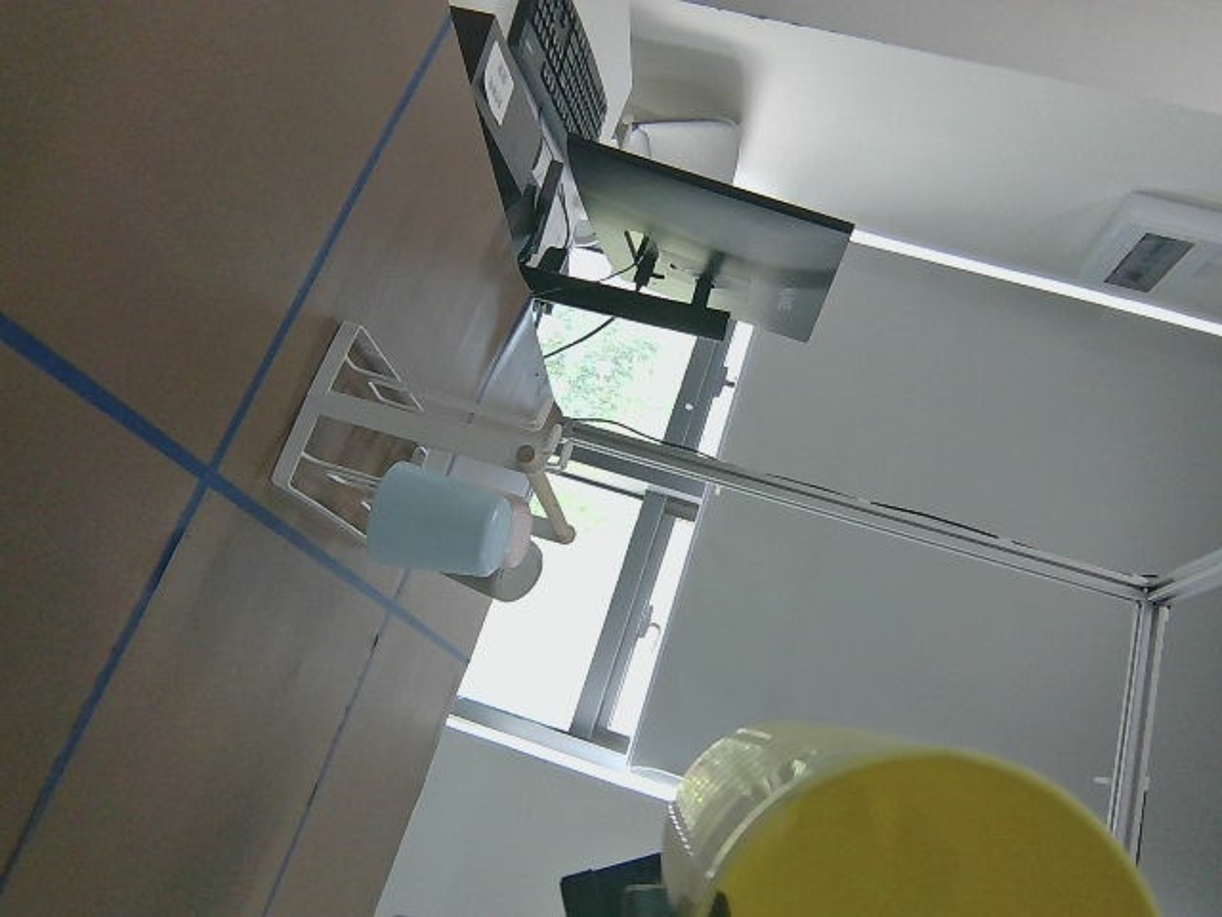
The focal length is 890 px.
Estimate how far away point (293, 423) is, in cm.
63.1
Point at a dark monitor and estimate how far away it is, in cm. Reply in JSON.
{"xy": [711, 243], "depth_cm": 106.1}
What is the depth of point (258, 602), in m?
0.654
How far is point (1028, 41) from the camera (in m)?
2.026
